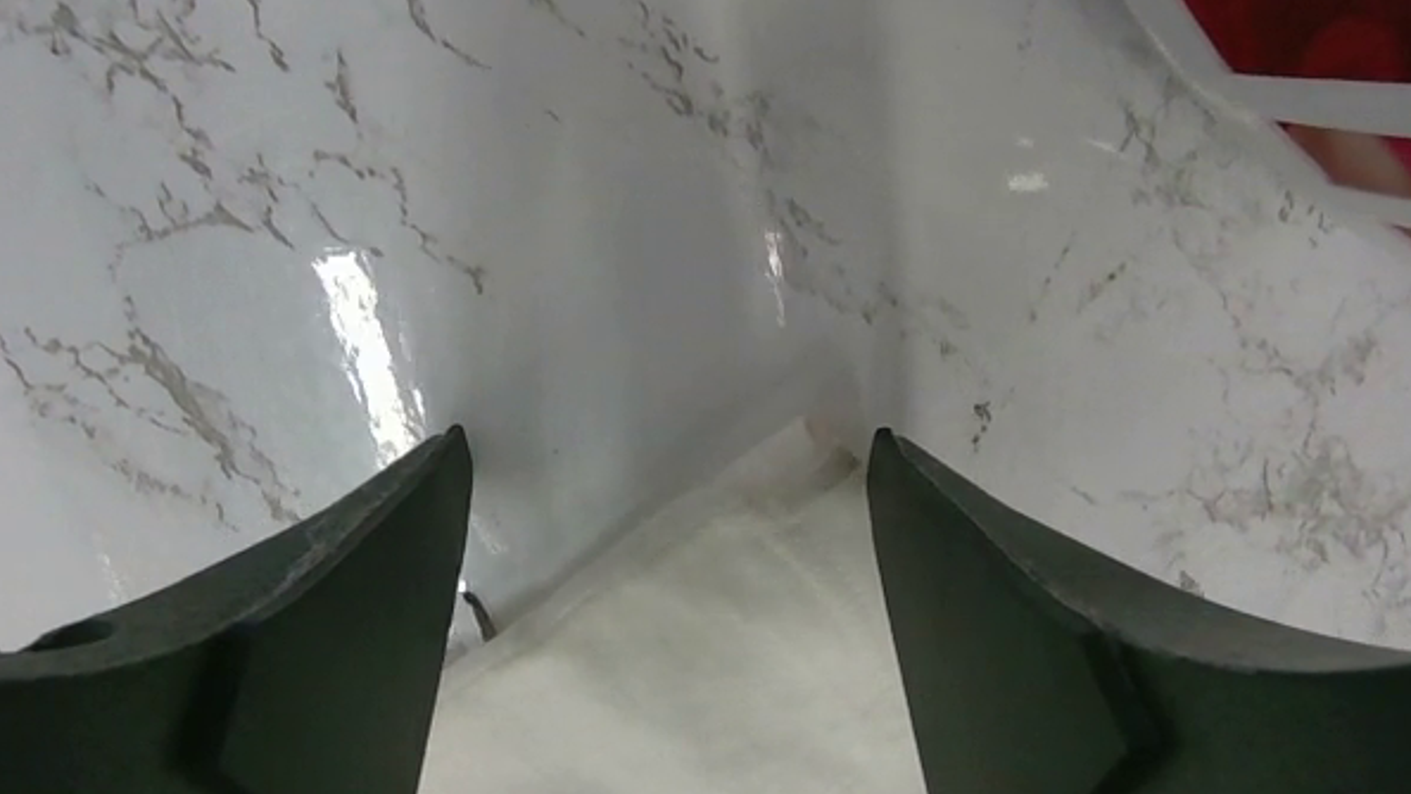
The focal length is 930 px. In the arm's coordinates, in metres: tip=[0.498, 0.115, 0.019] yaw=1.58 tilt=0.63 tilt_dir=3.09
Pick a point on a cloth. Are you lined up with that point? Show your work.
Cloth: pixel (685, 731)
Where the gripper would land, going straight down: (664, 452)
Error right in the image ≈ 0.003 m
Error up in the image ≈ -0.055 m
Image right, in the arm's axes = (cos(yaw), sin(yaw)) = (cos(1.58), sin(1.58)) = (-0.009, 1.000)
Image up, in the arm's axes = (-sin(yaw), cos(yaw)) = (-1.000, -0.009)
Move = error right * image right + error up * image up = 0.003 * (-0.009, 1.000) + (-0.055) * (-1.000, -0.009) = (0.055, 0.003) m
Goal = tip + move = (0.498, 0.115) + (0.055, 0.003) = (0.553, 0.118) m
Distance to move = sqrt(0.055^2 + 0.003^2) = 0.055 m
Lined up (within 0.02 m)? 0.055 >= 0.02, so no
